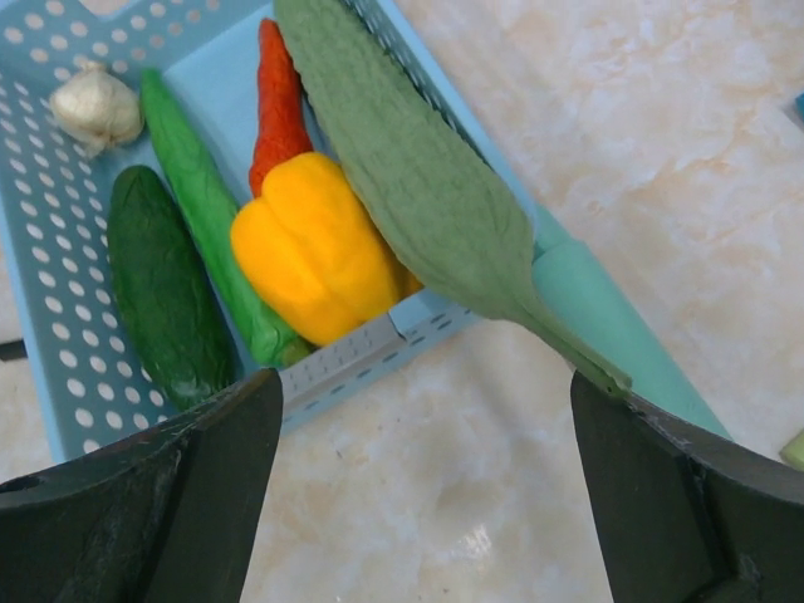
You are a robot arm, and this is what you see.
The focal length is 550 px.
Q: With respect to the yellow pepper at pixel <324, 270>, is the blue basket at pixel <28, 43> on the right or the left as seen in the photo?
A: left
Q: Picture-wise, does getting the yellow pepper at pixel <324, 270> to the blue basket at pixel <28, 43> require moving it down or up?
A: up
